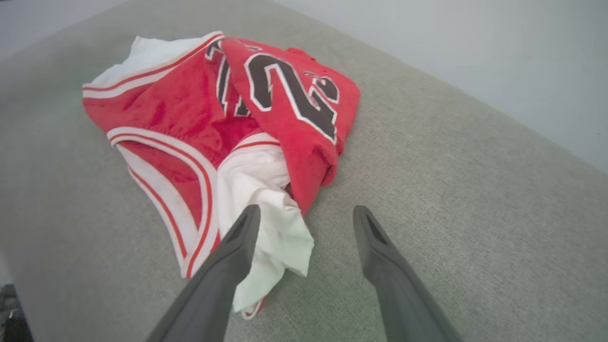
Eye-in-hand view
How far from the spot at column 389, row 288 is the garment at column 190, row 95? 228 millimetres
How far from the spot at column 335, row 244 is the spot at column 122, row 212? 184 millimetres
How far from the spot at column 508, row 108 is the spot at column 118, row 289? 573 millimetres
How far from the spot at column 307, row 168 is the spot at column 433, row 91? 229 millimetres
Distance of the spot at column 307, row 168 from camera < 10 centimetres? no
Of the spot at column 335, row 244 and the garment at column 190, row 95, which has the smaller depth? the spot at column 335, row 244
